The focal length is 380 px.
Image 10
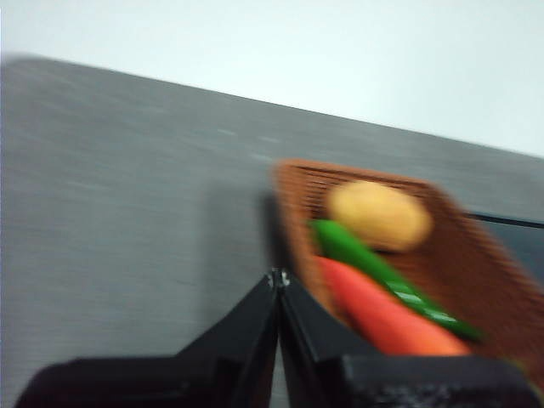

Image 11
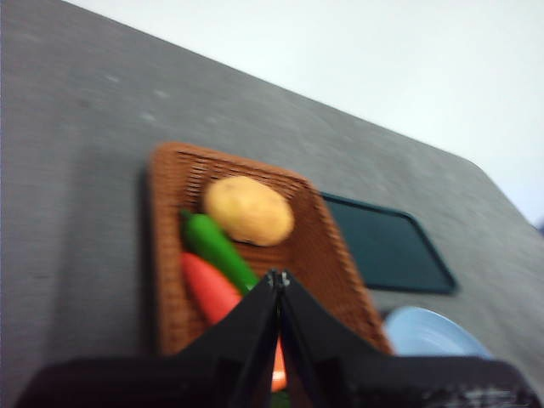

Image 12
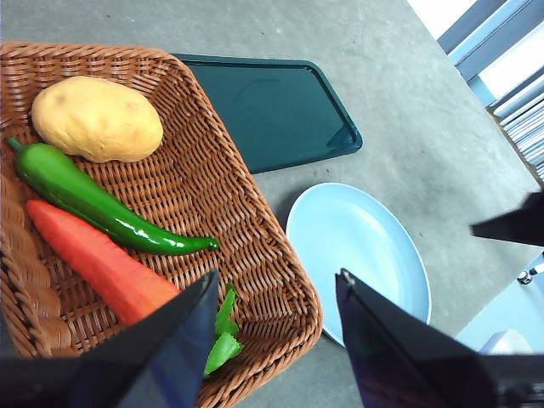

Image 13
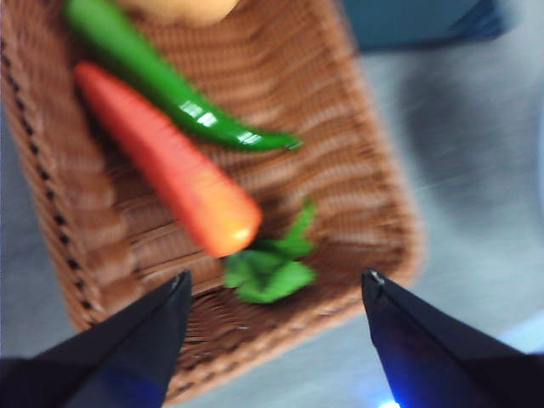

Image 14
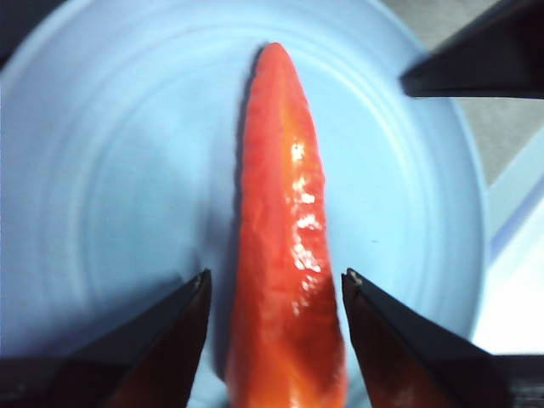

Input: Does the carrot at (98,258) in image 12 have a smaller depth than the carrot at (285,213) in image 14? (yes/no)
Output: No
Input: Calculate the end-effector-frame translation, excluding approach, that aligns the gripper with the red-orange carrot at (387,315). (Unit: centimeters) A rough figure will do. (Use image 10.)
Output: Right: 7 cm, then down: 9 cm
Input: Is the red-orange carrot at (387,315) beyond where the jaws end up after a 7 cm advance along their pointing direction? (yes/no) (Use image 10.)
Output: Yes
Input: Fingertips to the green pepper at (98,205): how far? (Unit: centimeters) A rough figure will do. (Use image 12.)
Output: ~20 cm
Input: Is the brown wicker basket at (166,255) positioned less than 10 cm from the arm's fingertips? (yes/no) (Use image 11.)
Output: No
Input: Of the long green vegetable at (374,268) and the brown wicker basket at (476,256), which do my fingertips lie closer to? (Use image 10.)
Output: The long green vegetable
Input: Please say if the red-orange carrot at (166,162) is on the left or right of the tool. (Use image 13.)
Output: Left
